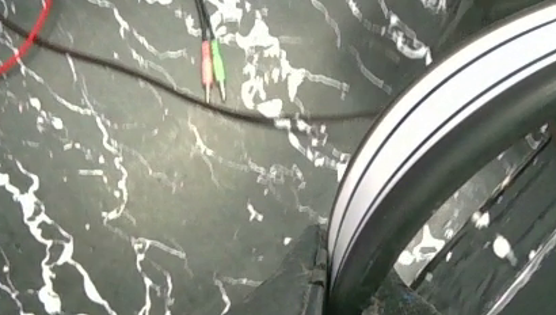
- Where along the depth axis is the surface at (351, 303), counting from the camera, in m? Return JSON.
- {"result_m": 0.096}
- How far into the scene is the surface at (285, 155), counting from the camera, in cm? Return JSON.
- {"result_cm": 49.1}
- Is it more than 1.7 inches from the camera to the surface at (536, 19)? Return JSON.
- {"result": true}
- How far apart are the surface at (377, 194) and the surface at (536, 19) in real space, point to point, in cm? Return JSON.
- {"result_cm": 4.1}
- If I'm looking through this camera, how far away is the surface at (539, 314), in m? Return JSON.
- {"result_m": 0.496}
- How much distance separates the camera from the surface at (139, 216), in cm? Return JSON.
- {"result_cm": 46.6}
